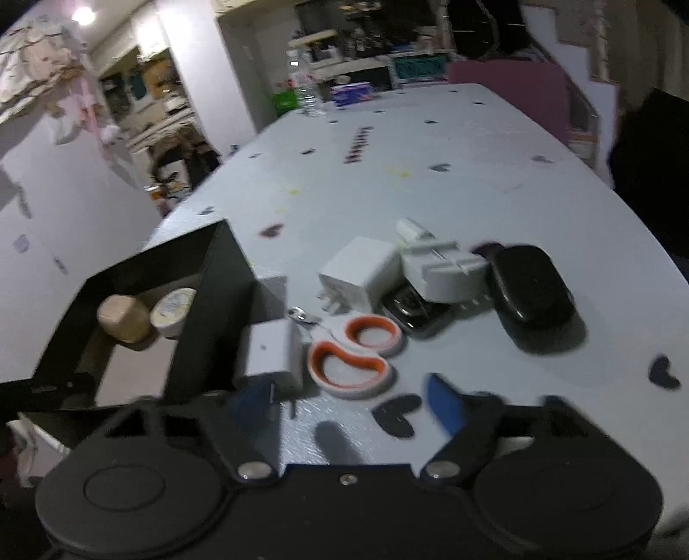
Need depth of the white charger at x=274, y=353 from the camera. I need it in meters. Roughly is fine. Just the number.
0.19

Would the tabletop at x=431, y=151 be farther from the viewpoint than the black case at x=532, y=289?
yes

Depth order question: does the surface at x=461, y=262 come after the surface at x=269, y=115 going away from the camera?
no

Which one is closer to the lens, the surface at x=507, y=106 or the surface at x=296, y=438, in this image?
surface at x=296, y=438

